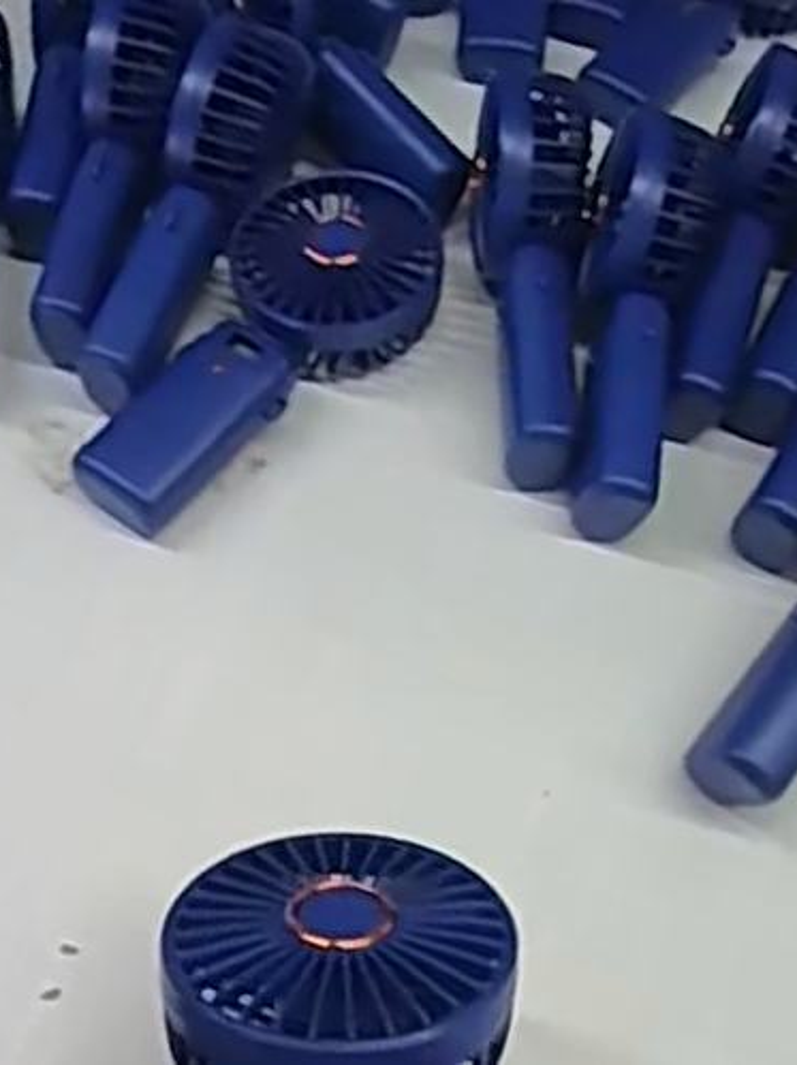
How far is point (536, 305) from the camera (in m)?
0.56
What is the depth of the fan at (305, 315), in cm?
56.9
